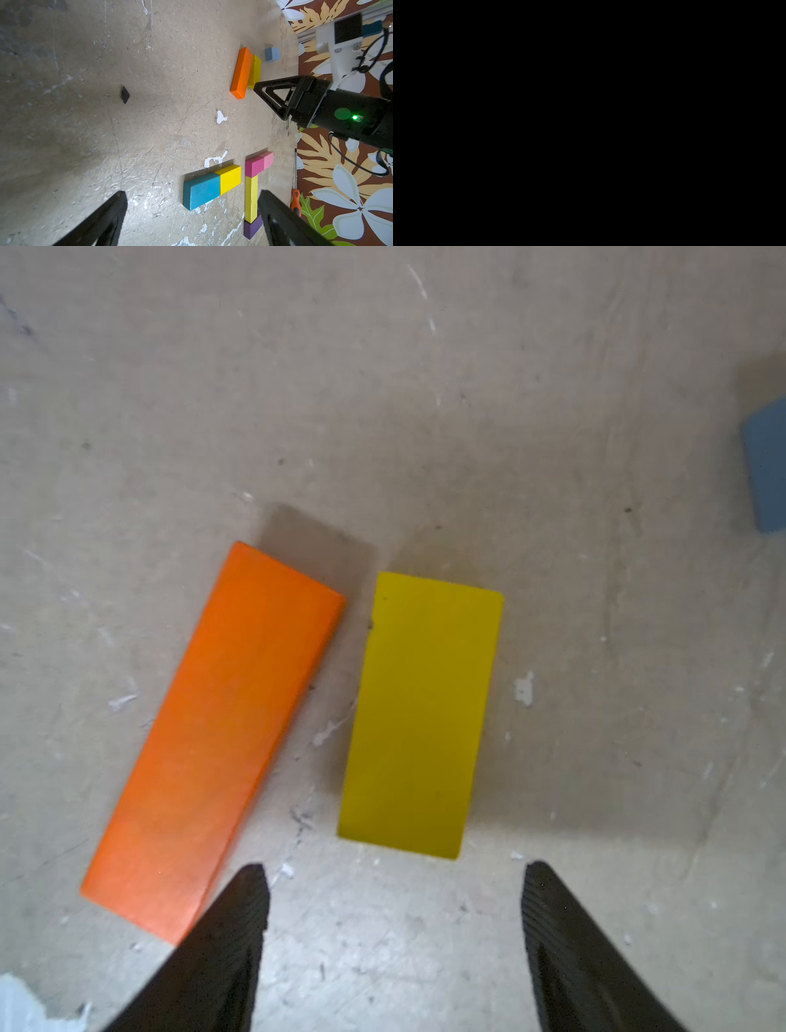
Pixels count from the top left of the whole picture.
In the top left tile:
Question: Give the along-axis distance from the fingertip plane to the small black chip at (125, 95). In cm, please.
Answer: 6.5

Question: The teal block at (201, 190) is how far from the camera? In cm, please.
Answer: 18.3

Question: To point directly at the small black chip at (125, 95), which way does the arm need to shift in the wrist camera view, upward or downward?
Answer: up

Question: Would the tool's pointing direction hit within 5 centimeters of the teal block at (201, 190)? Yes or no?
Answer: no

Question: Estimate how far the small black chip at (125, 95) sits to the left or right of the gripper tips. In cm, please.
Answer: 6.6 left

